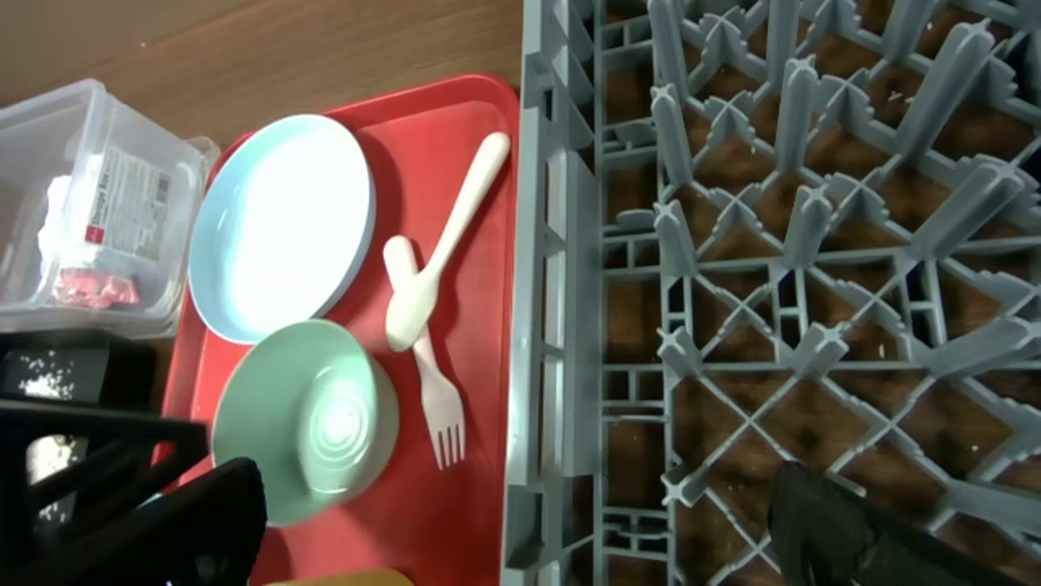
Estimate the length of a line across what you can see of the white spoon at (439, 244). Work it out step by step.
True size ≈ 15.5 cm
Edge pixels: (390, 348), (493, 133)
Size in the image = √((493 - 390)² + (348 - 133)²) = 238 px
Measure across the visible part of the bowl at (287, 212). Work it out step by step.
True size ≈ 18.3 cm
Edge pixels: (229, 338), (336, 123)
Size in the image = √((336 - 229)² + (338 - 123)²) = 240 px
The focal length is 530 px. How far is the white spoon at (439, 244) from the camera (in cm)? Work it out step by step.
Depth = focal length × true size / size in the image = 530 × 15.5 / 238 = 34.5 cm
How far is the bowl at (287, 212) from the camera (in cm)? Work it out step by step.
Depth = focal length × true size / size in the image = 530 × 18.3 / 240 = 40.4 cm
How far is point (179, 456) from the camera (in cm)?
21.8
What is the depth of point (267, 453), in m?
0.338
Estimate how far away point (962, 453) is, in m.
0.219
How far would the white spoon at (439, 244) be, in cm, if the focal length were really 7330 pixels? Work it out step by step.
Depth = focal length × true size / size in the image = 7330 × 15.5 / 238 = 477.4 cm
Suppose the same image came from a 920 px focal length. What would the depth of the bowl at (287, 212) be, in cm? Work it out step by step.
Depth = focal length × true size / size in the image = 920 × 18.3 / 240 = 70.2 cm
